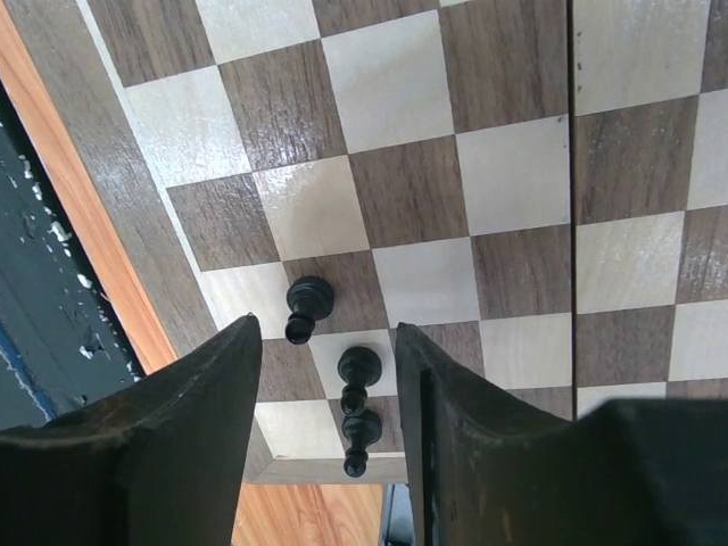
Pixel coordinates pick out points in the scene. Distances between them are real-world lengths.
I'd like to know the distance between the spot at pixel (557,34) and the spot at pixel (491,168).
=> 3.5 cm.
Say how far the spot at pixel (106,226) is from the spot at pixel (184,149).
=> 7.1 cm.
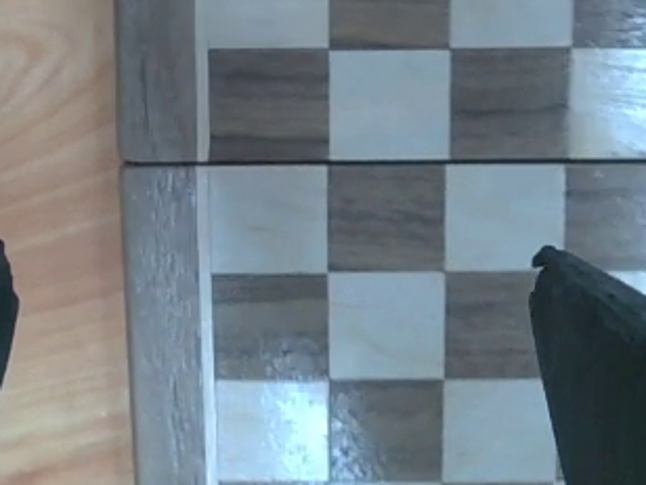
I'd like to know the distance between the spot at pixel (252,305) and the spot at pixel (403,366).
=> 4.4 cm.
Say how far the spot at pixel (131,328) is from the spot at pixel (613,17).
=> 14.9 cm.
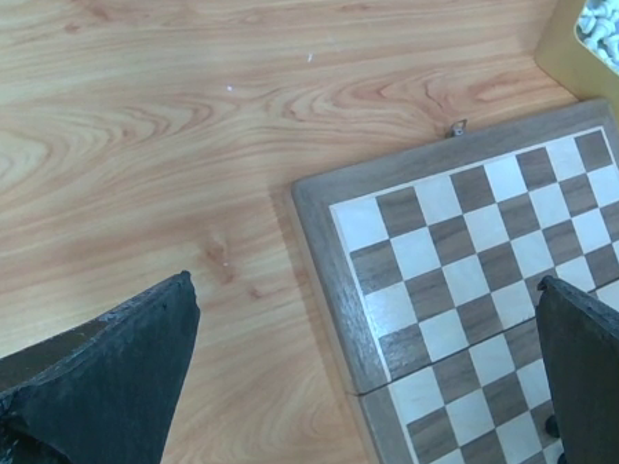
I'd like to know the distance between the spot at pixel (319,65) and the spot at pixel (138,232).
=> 17.2 cm.
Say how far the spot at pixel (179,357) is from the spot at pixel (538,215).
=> 36.1 cm.
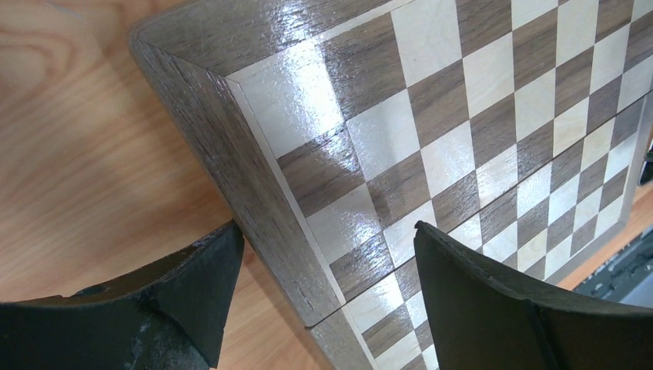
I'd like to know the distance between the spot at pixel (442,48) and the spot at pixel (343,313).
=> 14.5 cm.
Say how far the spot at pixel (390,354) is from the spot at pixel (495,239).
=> 10.7 cm.
